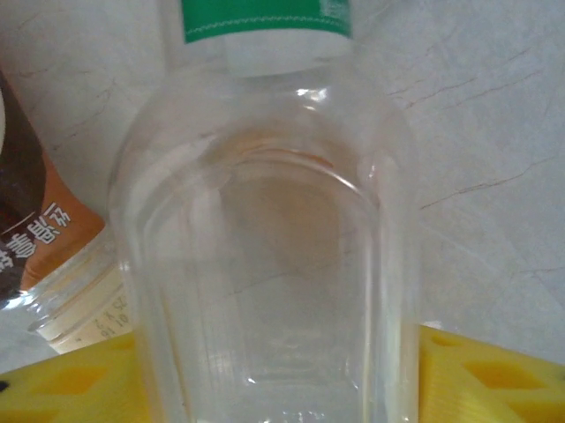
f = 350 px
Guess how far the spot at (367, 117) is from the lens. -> Estimated at 10.4 centimeters.
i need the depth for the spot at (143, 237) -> About 11.3 centimeters.
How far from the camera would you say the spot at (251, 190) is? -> It's 11.2 centimeters away.
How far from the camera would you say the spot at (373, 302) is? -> About 12.2 centimeters.
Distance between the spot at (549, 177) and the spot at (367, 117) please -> About 5.7 centimeters apart.
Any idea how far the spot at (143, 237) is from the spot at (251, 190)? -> roughly 3.9 centimeters
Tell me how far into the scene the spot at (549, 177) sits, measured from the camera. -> The spot at (549, 177) sits about 10.2 centimeters away.
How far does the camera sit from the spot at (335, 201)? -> The spot at (335, 201) sits about 11.2 centimeters away.
